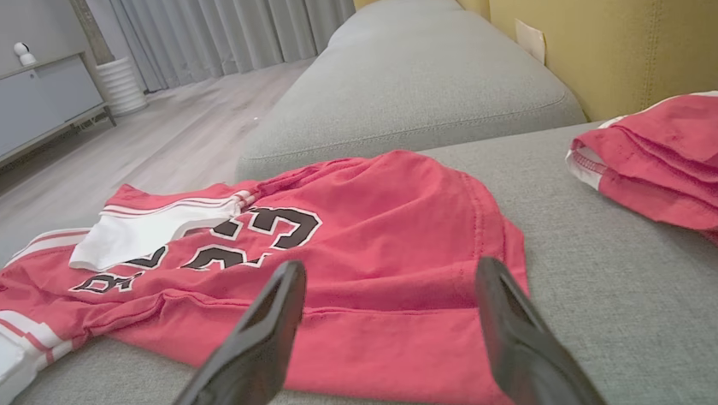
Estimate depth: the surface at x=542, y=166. About 33.2 cm.
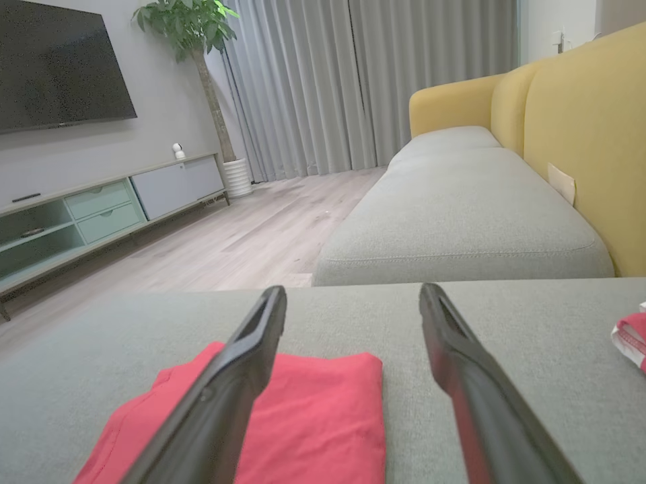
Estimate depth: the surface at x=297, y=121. About 394.1 cm.
